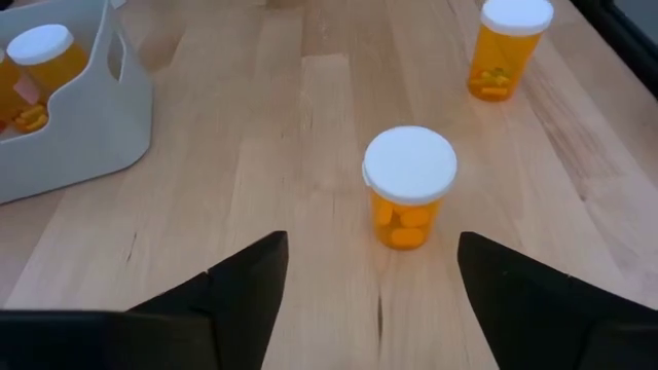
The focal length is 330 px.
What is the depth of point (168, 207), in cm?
24.0
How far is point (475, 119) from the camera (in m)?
0.262
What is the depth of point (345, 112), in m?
0.279
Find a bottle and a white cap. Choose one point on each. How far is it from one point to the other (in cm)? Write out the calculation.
Bottle: pixel (44, 50), depth ≈ 25.2 cm
White cap: pixel (409, 162), depth ≈ 16.5 cm
Difference in the image plane ≈ 27.4 cm
Depth difference = 25.2 - 16.5 = 8.7 cm
Total distance = sqrt(difference in the image plane^2 + depth difference^2) = sqrt(27.4^2 + 8.7^2) = 28.7 cm
